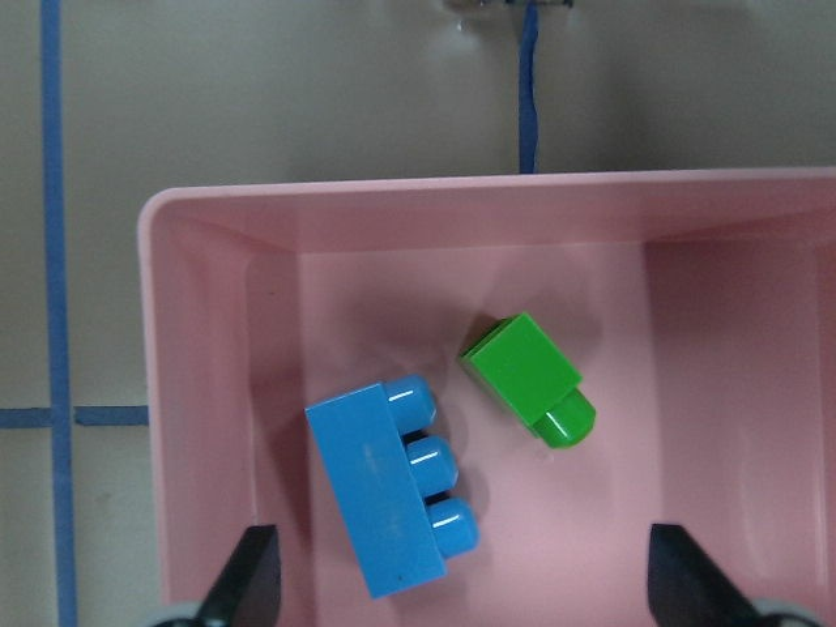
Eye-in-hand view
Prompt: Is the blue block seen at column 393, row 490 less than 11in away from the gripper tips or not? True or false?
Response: true

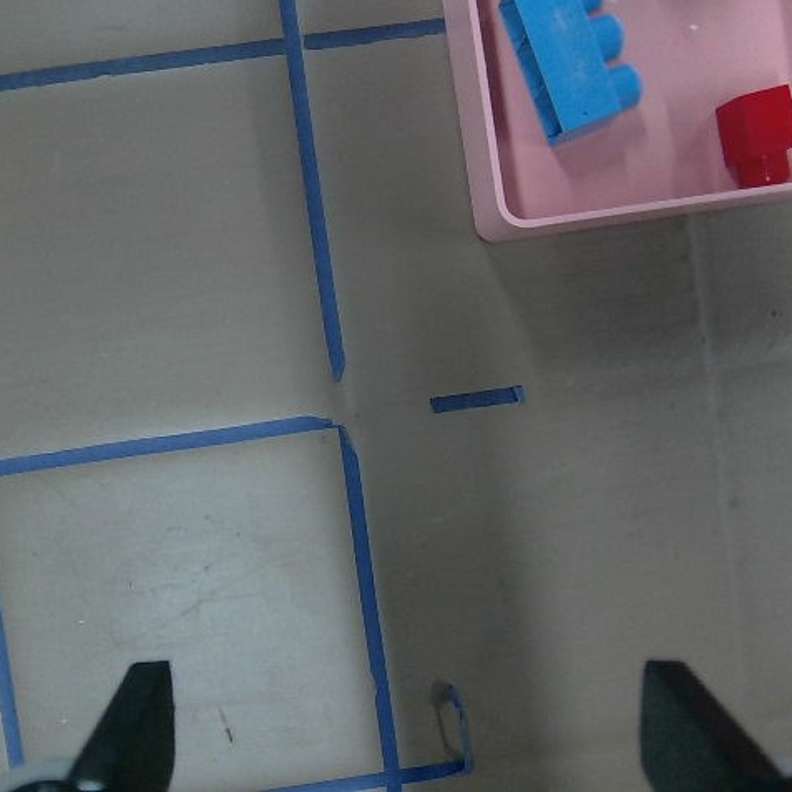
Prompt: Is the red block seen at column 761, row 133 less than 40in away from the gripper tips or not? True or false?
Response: true

